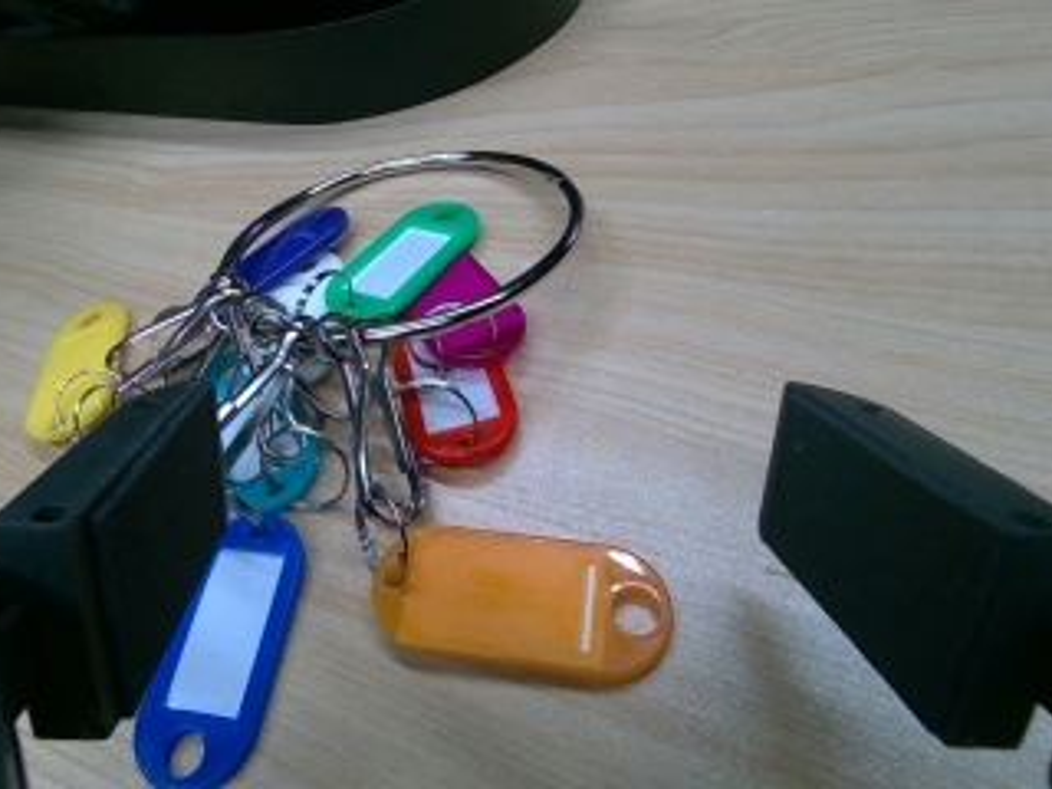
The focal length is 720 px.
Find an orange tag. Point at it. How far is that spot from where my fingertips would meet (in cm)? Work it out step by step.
Where the fingertips would meet: at (489, 435), depth ≈ 11.2 cm
Orange tag: at (514, 599), depth ≈ 11.4 cm
Ahead = object depth - fingertip depth = 11.4 - 11.2 = 0.2 cm
Right of the fingertips ≈ 0.4 cm
Down from the fingertips ≈ 2.6 cm
Straight-line distance = √(ahead² + right² + down²) = √(0.2² + 0.4² + 2.6²) = 2.6 cm
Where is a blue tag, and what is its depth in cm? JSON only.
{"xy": [205, 705], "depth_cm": 11.6}
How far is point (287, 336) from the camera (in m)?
0.13
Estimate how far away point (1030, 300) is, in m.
0.13
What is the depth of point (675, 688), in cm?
10.5
